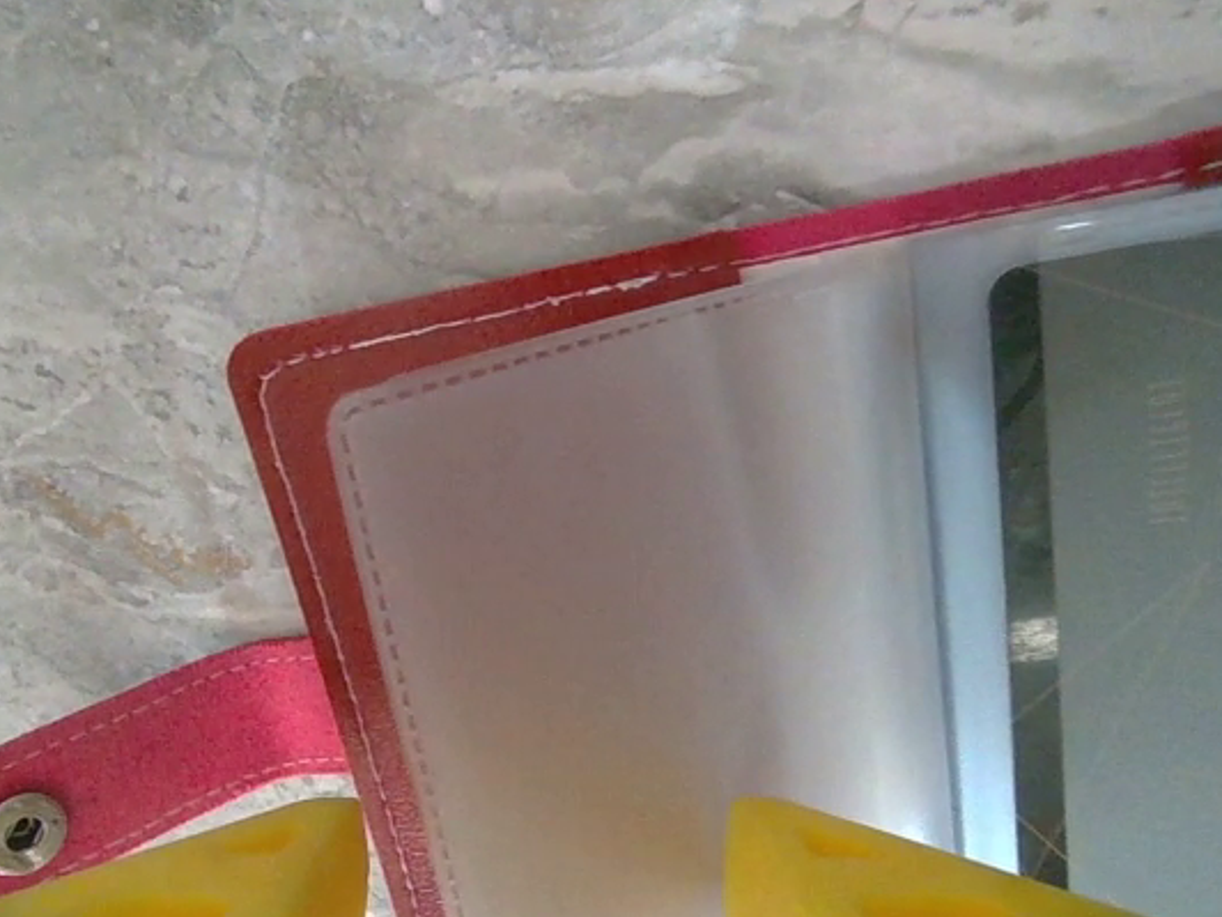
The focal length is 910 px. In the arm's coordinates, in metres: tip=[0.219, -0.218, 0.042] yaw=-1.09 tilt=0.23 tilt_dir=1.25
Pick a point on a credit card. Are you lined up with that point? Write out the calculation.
Credit card: pixel (1140, 555)
Going straight down, the gripper lands at: (546, 835)
Error right in the picture ≈ 0.058 m
Error up in the picture ≈ 0.029 m
Picture right, in the arm's axes = (cos(yaw), sin(yaw)) = (cos(-1.09), sin(-1.09)) = (0.462, -0.887)
Picture up, in the arm's axes = (-sin(yaw), cos(yaw)) = (0.887, 0.462)
Move = error right × picture right + error up × picture up = 0.058 × (0.462, -0.887) + 0.029 × (0.887, 0.462) = (0.053, -0.038) m
Target = tip + move = (0.219, -0.218) + (0.053, -0.038) = (0.272, -0.256) m
Distance to move = √(0.053² + (-0.038)²) = 0.065 m
Lined up (within 0.02 m)? 0.065 ≥ 0.02, so no
